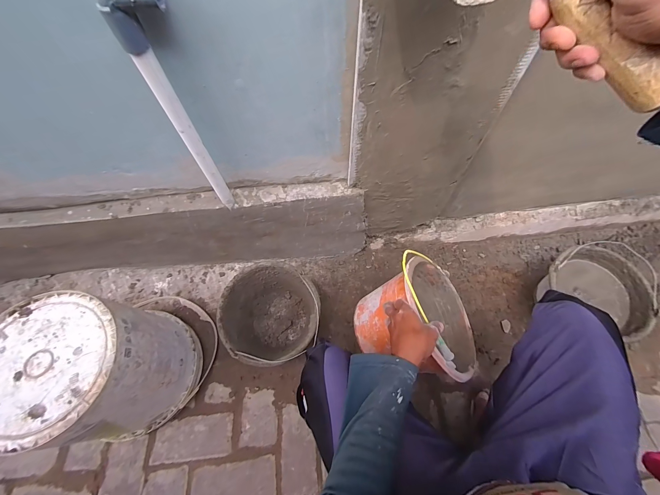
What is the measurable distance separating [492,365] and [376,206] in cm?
54.8

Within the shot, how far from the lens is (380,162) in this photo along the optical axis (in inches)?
22.13

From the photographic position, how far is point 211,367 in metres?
0.786

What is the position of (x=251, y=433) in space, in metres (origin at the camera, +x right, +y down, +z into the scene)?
(-0.201, 0.474, 0.710)

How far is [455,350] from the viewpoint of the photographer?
692mm

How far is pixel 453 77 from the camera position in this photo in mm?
408

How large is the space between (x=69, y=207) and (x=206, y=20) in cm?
51.3

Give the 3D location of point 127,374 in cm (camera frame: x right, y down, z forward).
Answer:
(-36.6, 23.0, 50.4)

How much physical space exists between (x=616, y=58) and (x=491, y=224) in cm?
69.2

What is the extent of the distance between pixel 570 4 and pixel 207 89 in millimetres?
417

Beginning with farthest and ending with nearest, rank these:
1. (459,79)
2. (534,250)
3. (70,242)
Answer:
1. (534,250)
2. (70,242)
3. (459,79)

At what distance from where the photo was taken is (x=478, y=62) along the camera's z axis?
39.0cm

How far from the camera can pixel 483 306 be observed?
0.854m

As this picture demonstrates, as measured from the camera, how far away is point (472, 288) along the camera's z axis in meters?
0.880

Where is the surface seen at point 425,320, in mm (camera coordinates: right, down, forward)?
(179, 138, 525)

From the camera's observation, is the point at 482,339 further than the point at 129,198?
Yes

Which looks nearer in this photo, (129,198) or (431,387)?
(129,198)

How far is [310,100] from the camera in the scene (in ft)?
1.494

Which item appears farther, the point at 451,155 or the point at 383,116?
the point at 451,155

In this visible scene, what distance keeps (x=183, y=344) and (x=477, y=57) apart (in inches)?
32.57

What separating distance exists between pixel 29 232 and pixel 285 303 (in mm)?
601

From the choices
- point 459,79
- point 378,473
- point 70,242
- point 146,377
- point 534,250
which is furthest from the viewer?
point 534,250

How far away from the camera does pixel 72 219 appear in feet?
1.957
